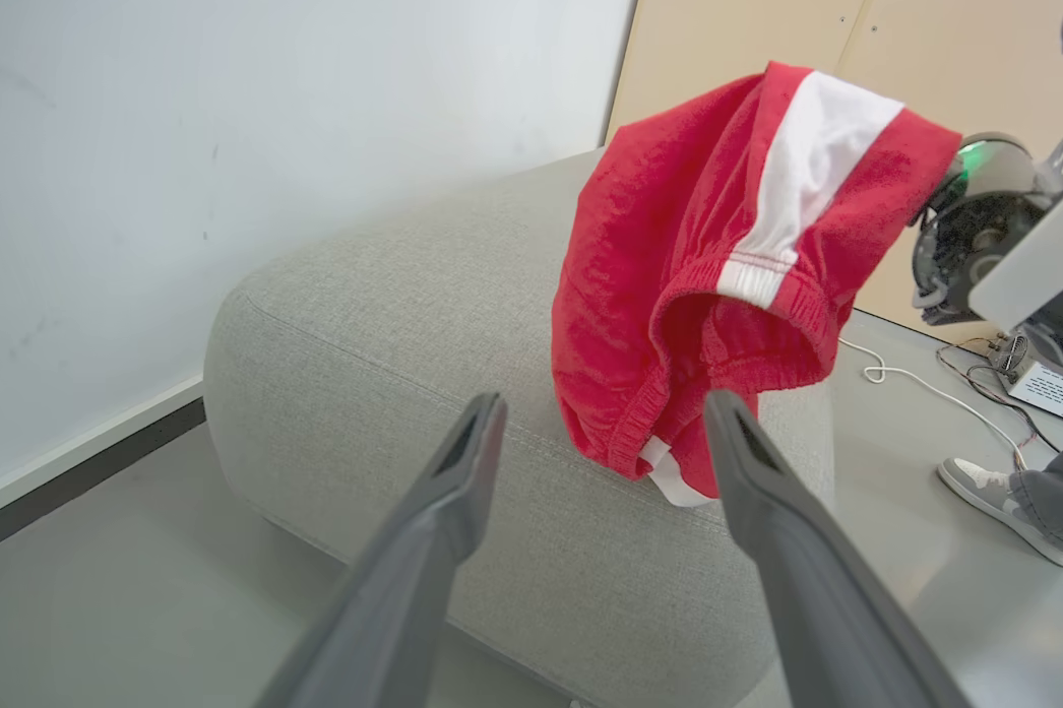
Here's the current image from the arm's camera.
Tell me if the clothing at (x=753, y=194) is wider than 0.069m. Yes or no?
yes

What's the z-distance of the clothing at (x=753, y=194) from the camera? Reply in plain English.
Seen from the camera, the clothing at (x=753, y=194) lies at a depth of 0.18m.

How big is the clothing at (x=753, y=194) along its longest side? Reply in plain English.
In the real world, the longest dimension of the clothing at (x=753, y=194) is about 0.21m.

